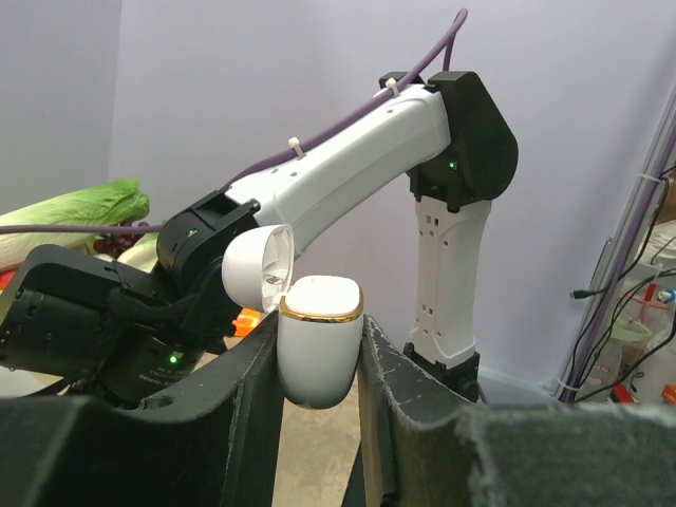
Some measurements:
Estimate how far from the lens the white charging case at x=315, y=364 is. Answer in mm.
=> 102 mm
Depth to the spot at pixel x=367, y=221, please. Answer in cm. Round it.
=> 79 cm
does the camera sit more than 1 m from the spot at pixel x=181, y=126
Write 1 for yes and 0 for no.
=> 0
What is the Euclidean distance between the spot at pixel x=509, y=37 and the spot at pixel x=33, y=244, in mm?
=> 809 mm
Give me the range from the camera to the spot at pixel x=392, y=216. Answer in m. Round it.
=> 0.79 m
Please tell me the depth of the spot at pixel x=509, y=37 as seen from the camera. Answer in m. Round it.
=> 0.68 m
